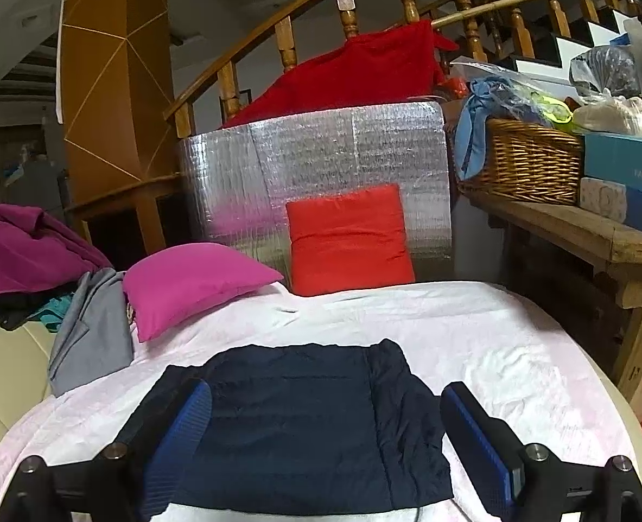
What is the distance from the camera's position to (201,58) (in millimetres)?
3645

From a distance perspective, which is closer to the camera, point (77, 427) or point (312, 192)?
point (77, 427)

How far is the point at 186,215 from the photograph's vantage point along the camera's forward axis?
132.7 cm

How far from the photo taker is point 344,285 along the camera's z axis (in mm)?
1042

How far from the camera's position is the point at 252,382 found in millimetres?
519

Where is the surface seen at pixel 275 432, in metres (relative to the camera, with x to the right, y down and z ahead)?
(-0.063, 0.238, 0.422)

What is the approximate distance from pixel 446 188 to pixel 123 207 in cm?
119.2

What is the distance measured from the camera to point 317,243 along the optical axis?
1.15 m

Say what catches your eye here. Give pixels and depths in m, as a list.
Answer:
- magenta pillow (192, 282): 0.814 m
- pale pink blanket (507, 342): 0.623 m
- folded navy quilted garment (296, 429): 0.426 m

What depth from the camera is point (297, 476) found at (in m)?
0.37

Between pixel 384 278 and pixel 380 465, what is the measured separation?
735 millimetres

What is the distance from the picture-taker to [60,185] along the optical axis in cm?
330.8

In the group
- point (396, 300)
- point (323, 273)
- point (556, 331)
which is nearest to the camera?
point (556, 331)

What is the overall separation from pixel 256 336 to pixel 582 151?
0.99 m

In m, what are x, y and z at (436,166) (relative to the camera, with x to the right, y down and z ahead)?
(0.415, -0.348, 1.137)

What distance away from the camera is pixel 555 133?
64.7 centimetres

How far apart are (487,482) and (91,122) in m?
1.44
